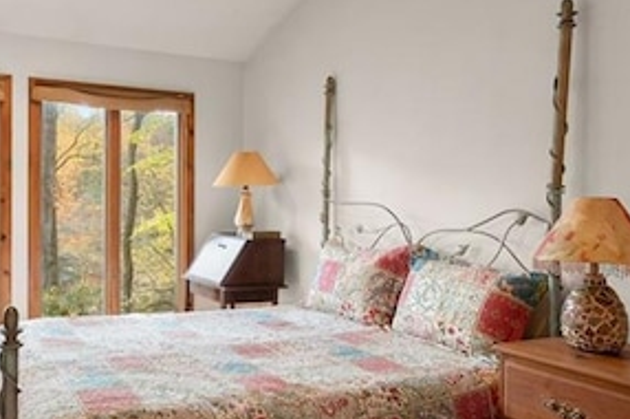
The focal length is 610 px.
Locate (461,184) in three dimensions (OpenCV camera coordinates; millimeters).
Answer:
(680, -125, 3287)

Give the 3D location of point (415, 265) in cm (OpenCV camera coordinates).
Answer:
(45, 27, 315)

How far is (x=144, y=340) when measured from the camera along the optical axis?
2524mm

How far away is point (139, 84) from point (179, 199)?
0.96 m

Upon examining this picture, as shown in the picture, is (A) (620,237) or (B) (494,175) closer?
(A) (620,237)

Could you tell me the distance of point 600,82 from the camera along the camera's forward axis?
8.96ft

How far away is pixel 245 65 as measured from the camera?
16.6ft

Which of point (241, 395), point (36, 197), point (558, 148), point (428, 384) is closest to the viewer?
point (241, 395)

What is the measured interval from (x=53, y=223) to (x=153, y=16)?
1.66 m

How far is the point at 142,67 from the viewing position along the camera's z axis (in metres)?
4.55

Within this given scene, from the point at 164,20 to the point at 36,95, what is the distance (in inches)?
41.8

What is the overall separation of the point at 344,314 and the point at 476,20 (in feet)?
5.16

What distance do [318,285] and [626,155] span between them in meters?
1.61

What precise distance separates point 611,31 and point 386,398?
1675mm

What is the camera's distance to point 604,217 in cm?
223

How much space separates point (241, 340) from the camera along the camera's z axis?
2674mm

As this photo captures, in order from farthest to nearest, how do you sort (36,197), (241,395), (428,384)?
1. (36,197)
2. (428,384)
3. (241,395)

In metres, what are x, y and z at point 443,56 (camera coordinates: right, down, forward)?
(0.61, -0.78, 3.36)

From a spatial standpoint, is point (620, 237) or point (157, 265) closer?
point (620, 237)

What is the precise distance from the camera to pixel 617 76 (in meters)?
2.68

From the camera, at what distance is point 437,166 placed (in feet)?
11.2

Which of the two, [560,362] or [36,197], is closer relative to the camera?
[560,362]

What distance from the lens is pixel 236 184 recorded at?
13.7 ft
